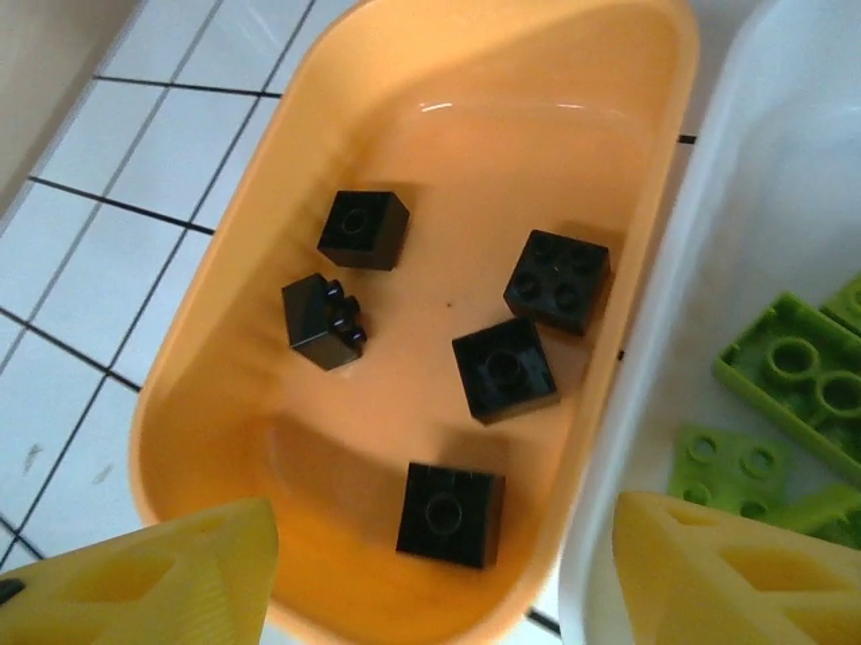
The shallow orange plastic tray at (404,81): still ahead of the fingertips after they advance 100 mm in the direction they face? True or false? True.
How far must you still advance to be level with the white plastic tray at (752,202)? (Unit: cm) Roughly 13 cm.
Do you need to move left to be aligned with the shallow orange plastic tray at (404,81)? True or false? True.
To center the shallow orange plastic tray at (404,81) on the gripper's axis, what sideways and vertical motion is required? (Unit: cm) 2 cm to the left, 6 cm up.
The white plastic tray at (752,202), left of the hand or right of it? Right!
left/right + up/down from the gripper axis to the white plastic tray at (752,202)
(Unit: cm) 12 cm to the right, 3 cm up.
